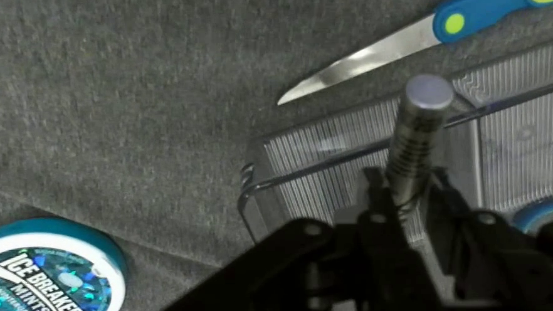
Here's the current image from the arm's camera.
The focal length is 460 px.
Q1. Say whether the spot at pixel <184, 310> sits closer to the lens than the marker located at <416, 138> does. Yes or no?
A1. yes

